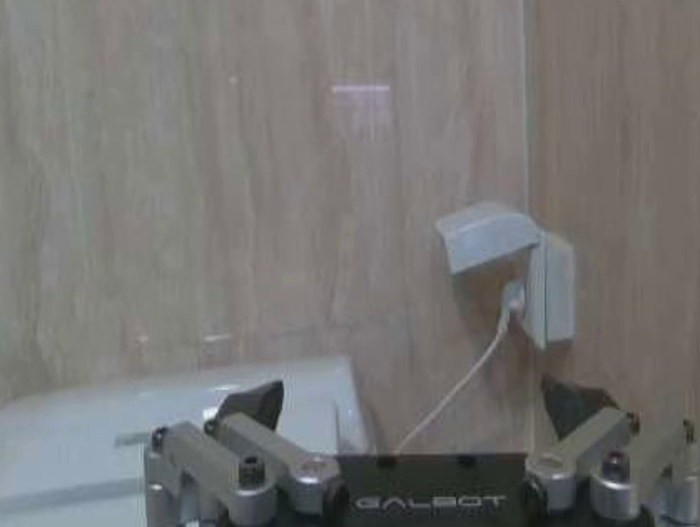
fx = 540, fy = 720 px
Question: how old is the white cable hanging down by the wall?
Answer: Can't tell the cable's age from a photo.

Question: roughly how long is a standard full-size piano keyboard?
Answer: About 1.2 m across its 88 keys.

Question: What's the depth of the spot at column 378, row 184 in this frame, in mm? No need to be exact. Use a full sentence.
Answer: The camera is 728 millimetres from the spot at column 378, row 184.

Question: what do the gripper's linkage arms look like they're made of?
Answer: silver-grey metal, by the look of it

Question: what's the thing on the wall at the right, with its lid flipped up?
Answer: a covered wall socket

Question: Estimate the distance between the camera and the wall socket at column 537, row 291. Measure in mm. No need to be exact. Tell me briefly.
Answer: Maybe 638 millimetres.

